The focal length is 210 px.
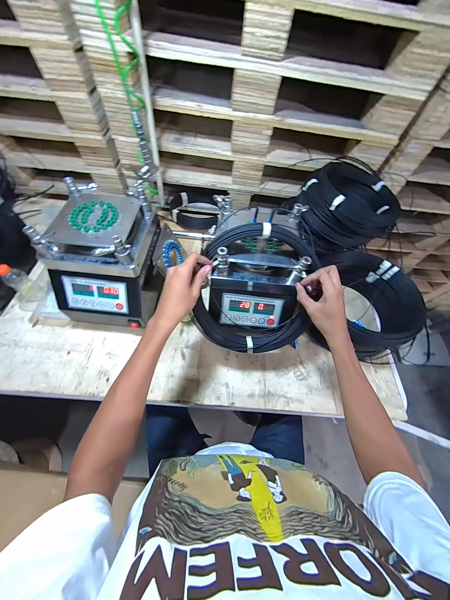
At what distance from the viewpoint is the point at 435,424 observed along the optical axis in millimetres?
1411

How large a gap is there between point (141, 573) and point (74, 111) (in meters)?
1.167

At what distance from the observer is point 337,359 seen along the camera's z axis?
0.395 meters

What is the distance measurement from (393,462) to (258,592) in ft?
1.031

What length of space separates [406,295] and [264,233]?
20.50 inches

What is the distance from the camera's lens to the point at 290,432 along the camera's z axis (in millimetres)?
634

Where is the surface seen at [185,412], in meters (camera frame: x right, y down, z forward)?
(-0.131, 0.371, 0.691)

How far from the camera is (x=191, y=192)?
1039 mm

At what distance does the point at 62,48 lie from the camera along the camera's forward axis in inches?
24.98

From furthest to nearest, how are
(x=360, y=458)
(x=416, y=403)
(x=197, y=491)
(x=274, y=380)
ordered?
(x=416, y=403), (x=274, y=380), (x=360, y=458), (x=197, y=491)

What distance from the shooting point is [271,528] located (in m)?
0.215

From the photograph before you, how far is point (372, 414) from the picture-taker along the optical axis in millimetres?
365

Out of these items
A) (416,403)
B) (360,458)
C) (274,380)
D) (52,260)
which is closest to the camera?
(360,458)

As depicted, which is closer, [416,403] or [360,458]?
[360,458]

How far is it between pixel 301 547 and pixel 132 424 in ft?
0.851

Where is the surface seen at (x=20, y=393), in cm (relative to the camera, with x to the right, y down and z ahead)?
(-52.9, 24.2, 54.0)

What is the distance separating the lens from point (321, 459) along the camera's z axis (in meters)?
1.184

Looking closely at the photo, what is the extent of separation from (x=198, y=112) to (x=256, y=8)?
272mm

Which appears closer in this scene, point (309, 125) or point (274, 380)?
point (274, 380)

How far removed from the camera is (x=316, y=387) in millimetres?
599

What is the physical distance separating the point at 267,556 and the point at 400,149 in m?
1.176

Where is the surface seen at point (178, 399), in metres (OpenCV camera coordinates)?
(-0.126, 0.267, 0.557)

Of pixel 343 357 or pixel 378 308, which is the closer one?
pixel 343 357
